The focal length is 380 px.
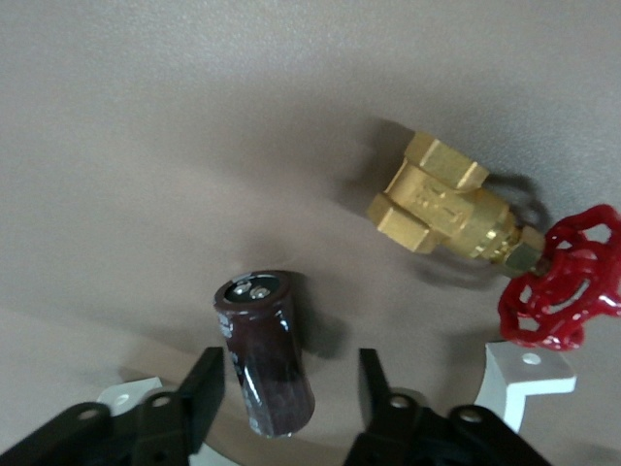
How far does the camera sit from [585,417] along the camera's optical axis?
17.7cm

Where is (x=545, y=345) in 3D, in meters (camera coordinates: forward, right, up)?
(0.116, 0.072, -0.034)

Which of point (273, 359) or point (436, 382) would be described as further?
point (436, 382)

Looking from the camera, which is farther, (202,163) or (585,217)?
(202,163)

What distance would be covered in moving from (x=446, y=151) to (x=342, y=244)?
0.178 feet

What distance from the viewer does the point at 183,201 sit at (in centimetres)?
14.6

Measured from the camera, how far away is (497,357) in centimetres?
15.4

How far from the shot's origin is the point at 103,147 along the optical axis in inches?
5.49

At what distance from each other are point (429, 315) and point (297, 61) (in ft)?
0.37

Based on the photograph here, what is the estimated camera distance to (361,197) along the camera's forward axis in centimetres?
14.3

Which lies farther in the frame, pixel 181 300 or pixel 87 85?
pixel 181 300

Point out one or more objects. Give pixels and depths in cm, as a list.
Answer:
- capacitor (264, 349): 13.5 cm

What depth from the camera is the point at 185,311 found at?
16.4 cm

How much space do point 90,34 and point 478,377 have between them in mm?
206

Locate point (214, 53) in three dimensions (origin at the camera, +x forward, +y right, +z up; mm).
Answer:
(127, -33, 62)

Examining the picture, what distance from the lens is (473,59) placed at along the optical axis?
0.408 ft

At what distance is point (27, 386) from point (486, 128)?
236mm

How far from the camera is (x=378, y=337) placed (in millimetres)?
165
